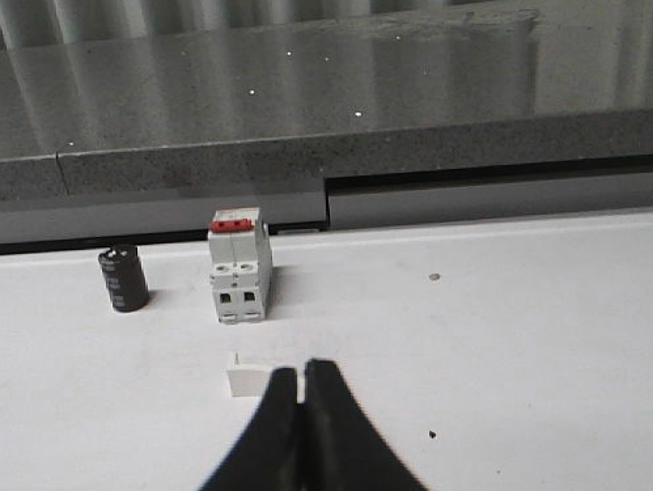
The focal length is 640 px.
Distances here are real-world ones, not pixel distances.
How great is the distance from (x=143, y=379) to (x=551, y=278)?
0.309m

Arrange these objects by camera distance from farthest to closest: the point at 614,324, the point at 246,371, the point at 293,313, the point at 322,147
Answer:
1. the point at 322,147
2. the point at 293,313
3. the point at 614,324
4. the point at 246,371

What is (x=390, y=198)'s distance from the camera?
586mm

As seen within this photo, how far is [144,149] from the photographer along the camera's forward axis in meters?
0.547

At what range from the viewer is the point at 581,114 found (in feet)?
1.737

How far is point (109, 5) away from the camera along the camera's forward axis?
40.19 inches

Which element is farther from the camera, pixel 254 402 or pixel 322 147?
pixel 322 147

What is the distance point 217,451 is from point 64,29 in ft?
2.848

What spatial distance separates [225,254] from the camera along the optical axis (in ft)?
1.545

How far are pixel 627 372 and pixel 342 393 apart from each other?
35.4cm

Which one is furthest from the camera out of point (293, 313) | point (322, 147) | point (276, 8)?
point (276, 8)

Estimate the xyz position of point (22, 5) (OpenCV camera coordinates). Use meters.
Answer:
(-0.483, -0.381, 1.012)

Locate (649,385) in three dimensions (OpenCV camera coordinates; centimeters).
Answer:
(18.9, 8.2, 38.9)

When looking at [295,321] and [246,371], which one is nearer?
[246,371]

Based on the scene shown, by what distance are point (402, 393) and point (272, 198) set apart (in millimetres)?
246

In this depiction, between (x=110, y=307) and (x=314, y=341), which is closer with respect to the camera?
(x=314, y=341)

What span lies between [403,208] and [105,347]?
11.19 inches

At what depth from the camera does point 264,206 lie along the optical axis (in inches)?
23.16

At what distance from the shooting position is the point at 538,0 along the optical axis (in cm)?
99.6

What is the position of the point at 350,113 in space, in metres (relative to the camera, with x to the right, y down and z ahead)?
(0.021, -0.121, 0.588)

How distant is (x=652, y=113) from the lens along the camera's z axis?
0.527 m

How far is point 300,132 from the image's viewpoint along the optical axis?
55.2 cm
